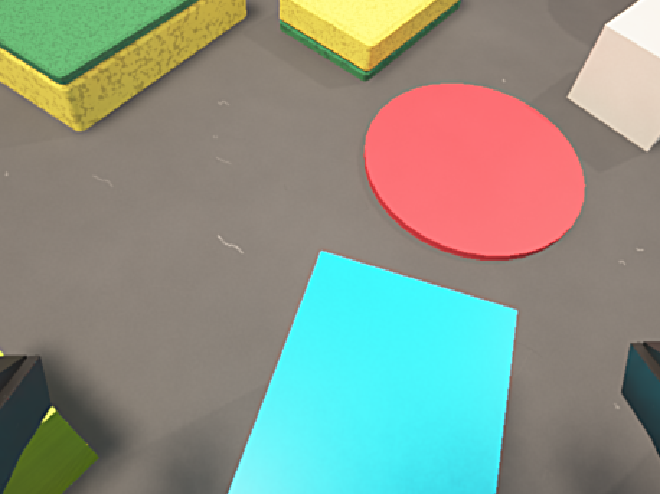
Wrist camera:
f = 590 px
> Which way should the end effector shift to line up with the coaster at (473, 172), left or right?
Right
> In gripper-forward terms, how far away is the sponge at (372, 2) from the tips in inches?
~8.0 in
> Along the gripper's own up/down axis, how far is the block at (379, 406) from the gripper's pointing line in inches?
0.5 in down
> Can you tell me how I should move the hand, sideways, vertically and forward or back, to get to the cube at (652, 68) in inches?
5.3 in to the right, 1.1 in up, 6.2 in forward
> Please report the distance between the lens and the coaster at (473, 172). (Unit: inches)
~9.8 in
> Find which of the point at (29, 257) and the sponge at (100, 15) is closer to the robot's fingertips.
The point at (29, 257)
